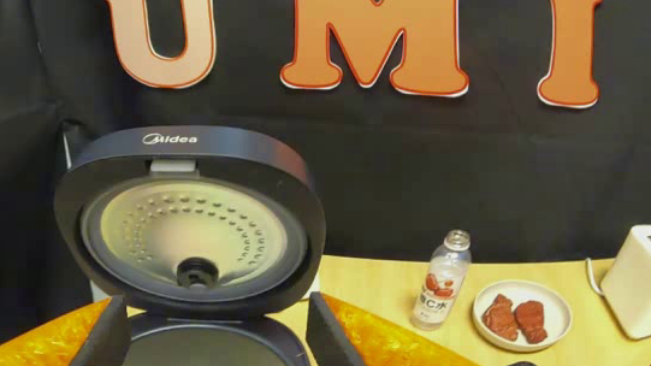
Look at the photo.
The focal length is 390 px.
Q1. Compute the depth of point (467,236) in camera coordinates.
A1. 55.3 cm

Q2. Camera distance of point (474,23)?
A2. 60.2 cm

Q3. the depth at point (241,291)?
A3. 38.2 cm

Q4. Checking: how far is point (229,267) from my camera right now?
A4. 36.3 cm

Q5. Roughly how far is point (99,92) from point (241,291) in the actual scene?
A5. 84.6 cm

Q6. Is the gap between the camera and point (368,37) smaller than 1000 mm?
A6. yes

